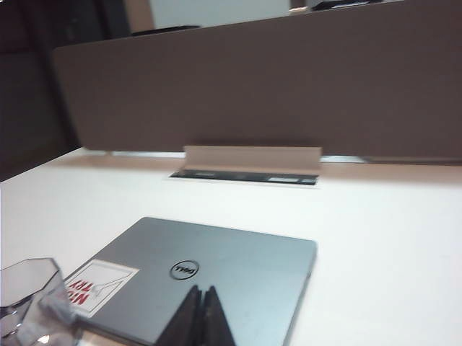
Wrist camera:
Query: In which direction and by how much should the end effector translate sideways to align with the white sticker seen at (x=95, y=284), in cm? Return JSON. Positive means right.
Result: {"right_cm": -18.7}
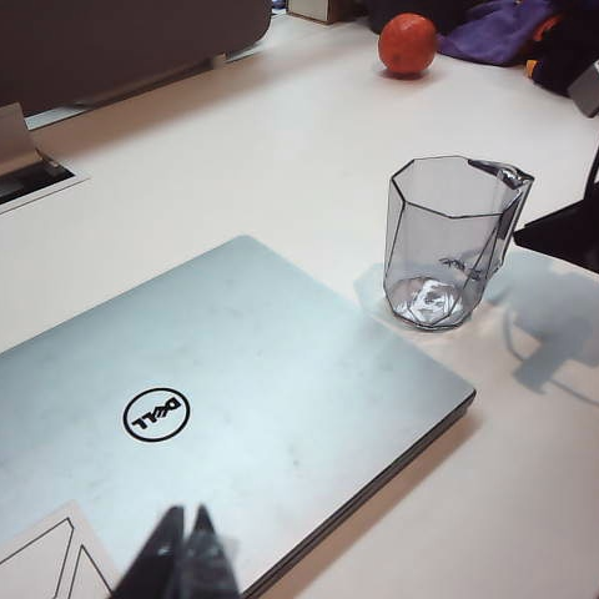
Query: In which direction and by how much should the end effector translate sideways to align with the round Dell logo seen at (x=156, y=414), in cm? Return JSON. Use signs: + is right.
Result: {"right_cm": -4.5}
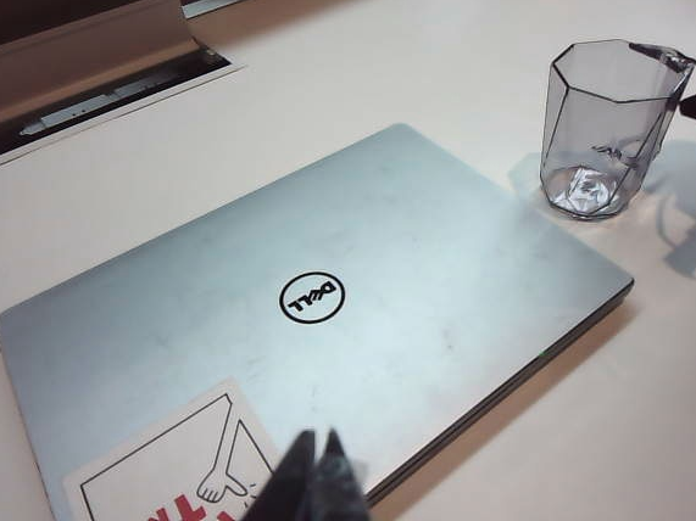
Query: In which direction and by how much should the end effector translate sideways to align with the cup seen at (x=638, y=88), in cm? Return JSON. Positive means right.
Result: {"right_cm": 18.5}
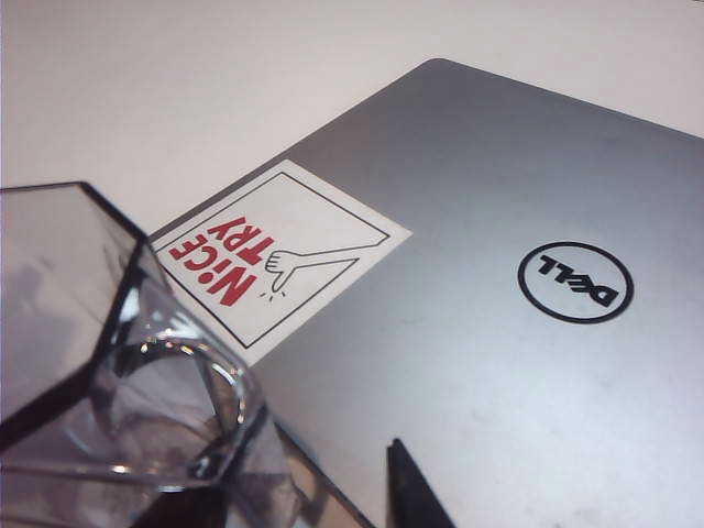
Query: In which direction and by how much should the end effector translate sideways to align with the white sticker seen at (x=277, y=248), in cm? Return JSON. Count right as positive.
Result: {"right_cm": -2.9}
